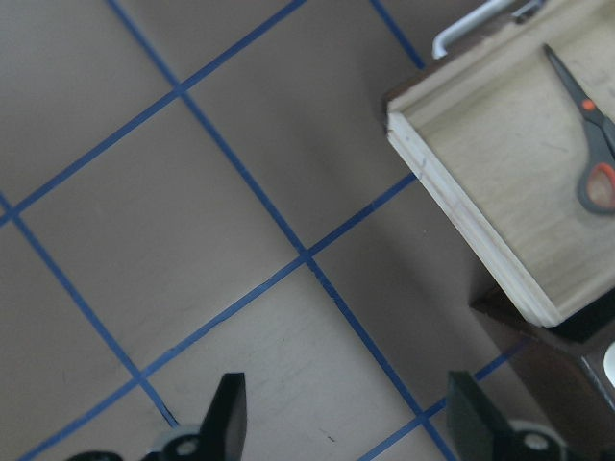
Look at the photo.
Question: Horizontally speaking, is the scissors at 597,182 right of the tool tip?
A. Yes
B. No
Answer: A.

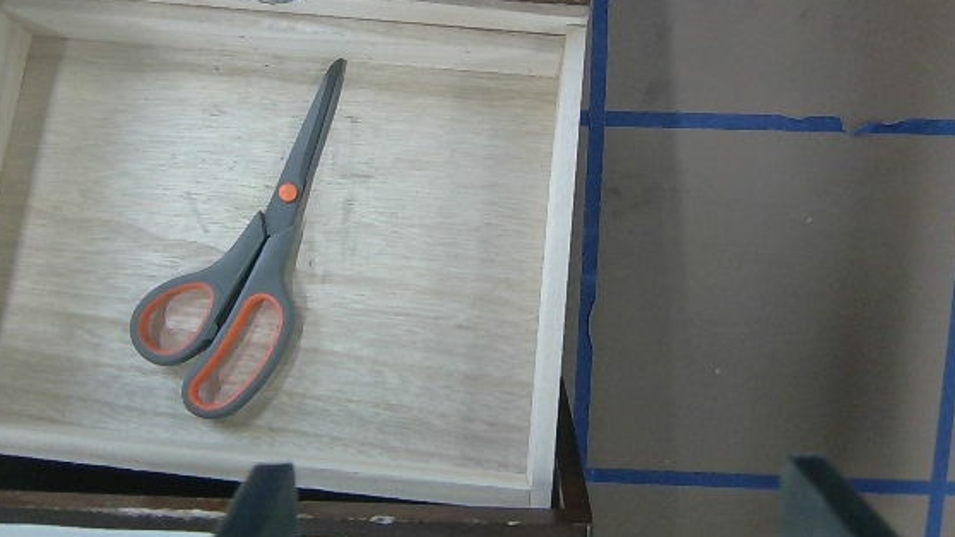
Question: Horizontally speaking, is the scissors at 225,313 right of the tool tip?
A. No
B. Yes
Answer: A.

